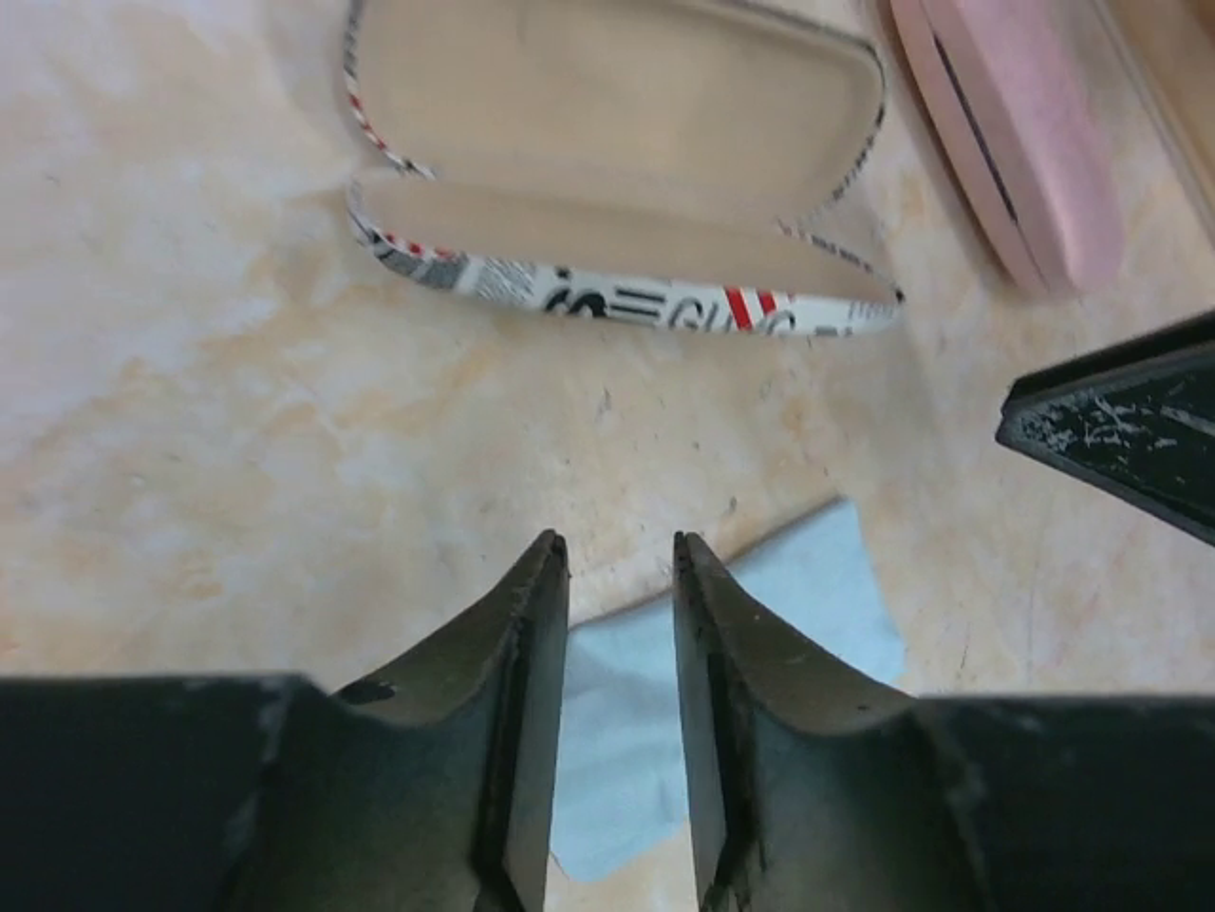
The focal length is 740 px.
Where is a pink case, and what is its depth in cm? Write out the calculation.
Location: (990, 61)
Edge pixels: (951, 163), (1084, 106)
Size in pixels = sqrt((1084 - 951)^2 + (163 - 106)^2) = 145 px
Actual size: about 5.4 cm
Depth = focal length * actual size / size in pixels = 740 * 5.4 / 145 = 27.6 cm
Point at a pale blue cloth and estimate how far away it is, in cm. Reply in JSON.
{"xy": [621, 787], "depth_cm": 21.2}
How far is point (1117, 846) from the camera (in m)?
0.029
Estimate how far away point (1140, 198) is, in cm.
36.4
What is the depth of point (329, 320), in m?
0.193
